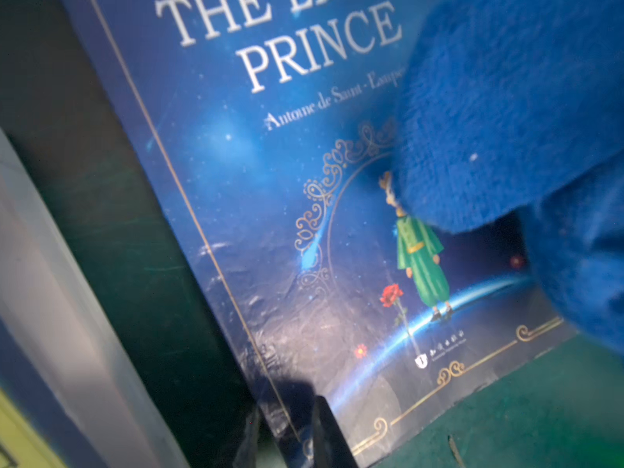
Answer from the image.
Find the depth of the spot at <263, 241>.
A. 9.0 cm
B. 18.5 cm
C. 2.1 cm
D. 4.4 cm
A
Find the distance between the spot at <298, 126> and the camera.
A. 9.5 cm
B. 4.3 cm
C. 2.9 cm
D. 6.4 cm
A
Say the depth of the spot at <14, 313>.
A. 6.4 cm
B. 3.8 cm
A
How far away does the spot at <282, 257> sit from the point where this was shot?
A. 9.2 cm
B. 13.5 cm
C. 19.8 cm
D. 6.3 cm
A
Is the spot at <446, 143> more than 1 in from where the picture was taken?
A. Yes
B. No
A
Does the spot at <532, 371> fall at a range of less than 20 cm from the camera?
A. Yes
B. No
A
